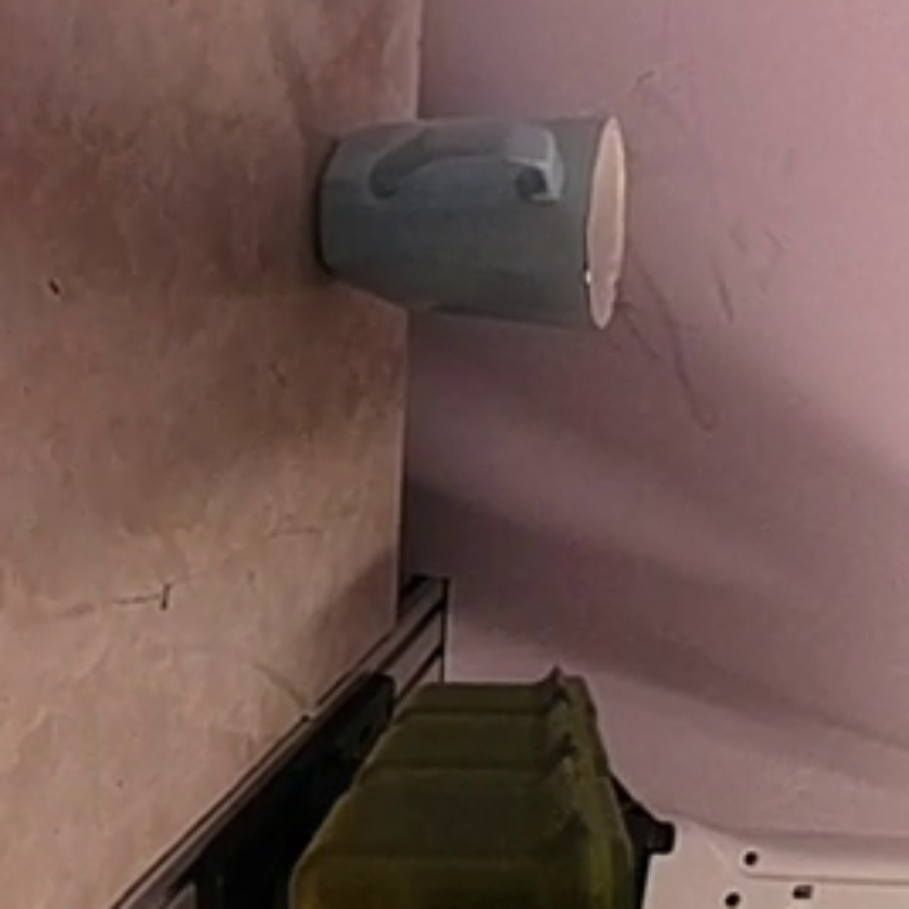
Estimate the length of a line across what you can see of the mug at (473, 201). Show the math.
True size ≈ 7.3 cm
Edges: (473, 120), (473, 313)
Size in the image = 313 − 120 = 193 px
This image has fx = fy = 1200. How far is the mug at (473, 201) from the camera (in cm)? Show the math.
Depth = focal length × true size ÷ size in the image = 1200 × 7.3 ÷ 193 = 45.4 cm
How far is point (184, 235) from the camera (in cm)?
37.1
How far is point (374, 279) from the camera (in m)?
0.470
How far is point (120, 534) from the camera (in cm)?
34.7
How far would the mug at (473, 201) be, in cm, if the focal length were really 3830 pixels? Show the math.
Depth = focal length × true size ÷ size in the image = 3830 × 7.3 ÷ 193 = 144.9 cm
